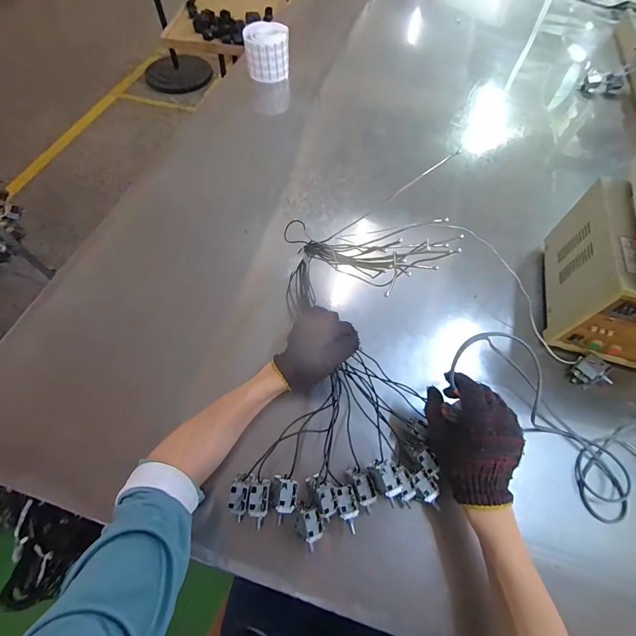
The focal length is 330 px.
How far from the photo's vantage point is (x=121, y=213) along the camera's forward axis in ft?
2.441

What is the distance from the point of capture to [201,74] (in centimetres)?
231.3

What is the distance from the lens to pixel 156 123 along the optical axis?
2171 mm

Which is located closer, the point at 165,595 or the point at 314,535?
the point at 165,595

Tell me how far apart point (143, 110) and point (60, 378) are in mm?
2048

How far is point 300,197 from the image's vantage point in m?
0.760

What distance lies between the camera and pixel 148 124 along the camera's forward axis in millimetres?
2152

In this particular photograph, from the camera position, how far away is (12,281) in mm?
1602

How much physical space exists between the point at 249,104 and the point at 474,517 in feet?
3.858

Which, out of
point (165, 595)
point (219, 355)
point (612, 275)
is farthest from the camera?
point (219, 355)

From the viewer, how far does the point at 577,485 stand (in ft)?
1.600

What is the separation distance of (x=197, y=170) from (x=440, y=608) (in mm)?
1000

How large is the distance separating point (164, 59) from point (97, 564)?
9.168ft

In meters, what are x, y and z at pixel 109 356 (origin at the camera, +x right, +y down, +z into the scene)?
(-0.517, 0.094, 0.826)

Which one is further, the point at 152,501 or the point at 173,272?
the point at 173,272

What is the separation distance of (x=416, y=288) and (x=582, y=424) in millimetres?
356

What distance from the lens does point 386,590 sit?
1.405 ft

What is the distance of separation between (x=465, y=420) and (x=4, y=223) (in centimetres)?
150.5

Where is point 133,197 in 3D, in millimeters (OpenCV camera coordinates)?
(-421, -273, 758)

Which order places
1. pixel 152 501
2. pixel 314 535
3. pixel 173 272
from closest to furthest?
pixel 152 501, pixel 314 535, pixel 173 272

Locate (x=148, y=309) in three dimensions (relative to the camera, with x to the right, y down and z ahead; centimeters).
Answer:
(-44.8, -2.3, 88.4)

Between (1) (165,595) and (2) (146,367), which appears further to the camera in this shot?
(2) (146,367)

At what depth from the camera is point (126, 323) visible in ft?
2.765
